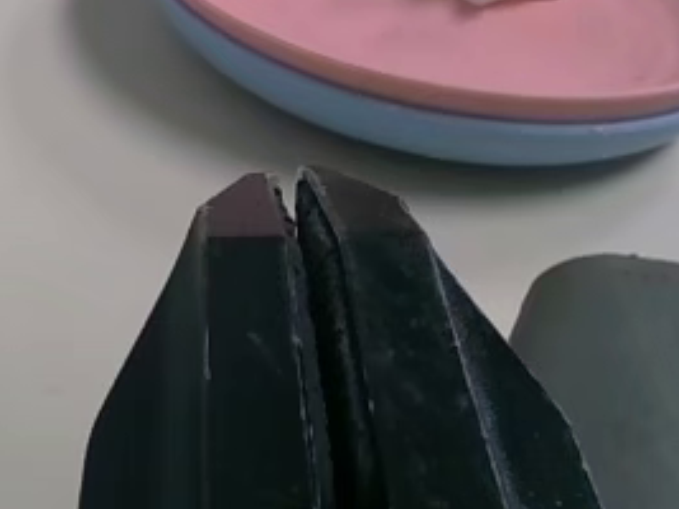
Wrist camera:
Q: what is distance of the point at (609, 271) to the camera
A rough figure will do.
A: 18 cm
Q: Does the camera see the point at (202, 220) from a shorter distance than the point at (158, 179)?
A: Yes
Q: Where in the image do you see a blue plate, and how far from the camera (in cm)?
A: (425, 133), 24 cm
